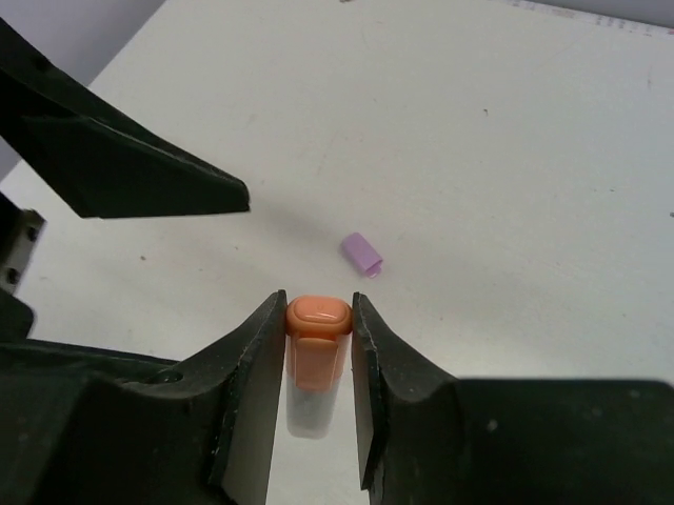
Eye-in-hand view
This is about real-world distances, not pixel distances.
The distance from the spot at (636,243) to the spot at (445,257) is 7 inches.
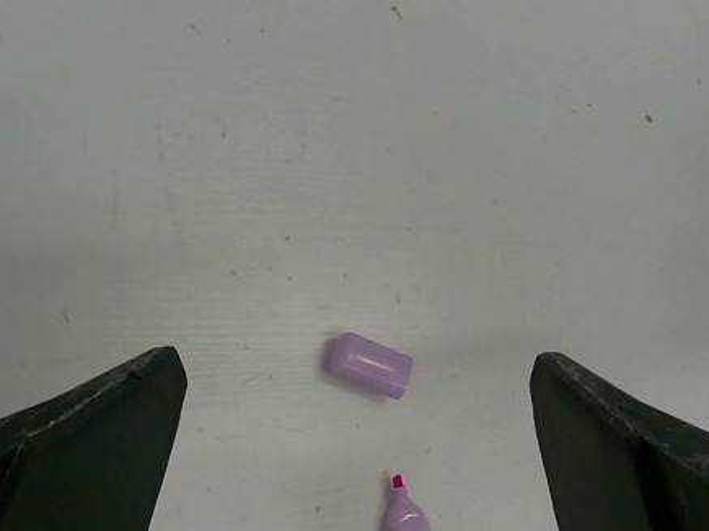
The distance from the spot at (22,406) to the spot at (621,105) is 16 inches.
